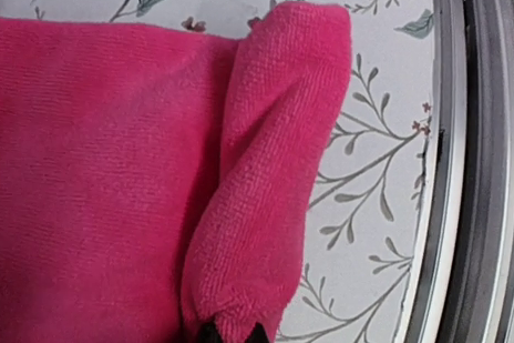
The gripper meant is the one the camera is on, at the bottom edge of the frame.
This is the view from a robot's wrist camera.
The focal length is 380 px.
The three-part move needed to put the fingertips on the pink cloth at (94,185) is 37 millimetres left, 36 millimetres up and 20 millimetres forward.
